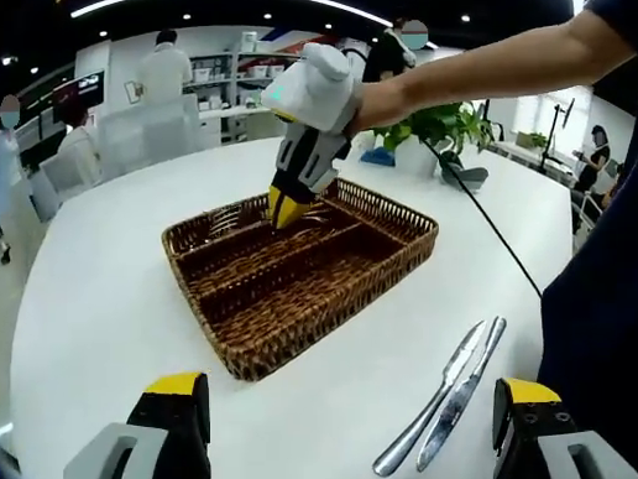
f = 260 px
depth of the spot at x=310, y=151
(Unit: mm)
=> approx. 275 mm
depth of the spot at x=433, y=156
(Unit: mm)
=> approx. 716 mm
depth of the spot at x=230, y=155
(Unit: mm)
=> approx. 838 mm
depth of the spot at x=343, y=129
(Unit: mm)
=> approx. 239 mm
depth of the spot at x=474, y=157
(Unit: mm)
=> approx. 1144 mm
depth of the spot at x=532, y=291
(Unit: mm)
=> approx. 316 mm
